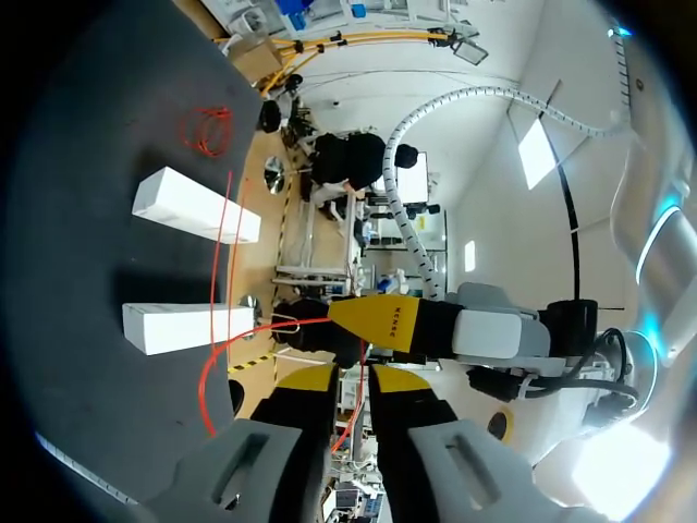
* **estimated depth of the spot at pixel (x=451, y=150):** 3.22m
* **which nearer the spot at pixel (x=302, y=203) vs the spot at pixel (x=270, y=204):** the spot at pixel (x=270, y=204)
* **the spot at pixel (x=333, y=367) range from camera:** 0.10m
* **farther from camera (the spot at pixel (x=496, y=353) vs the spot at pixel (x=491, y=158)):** the spot at pixel (x=491, y=158)
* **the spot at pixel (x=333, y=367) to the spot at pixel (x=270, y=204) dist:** 2.17m
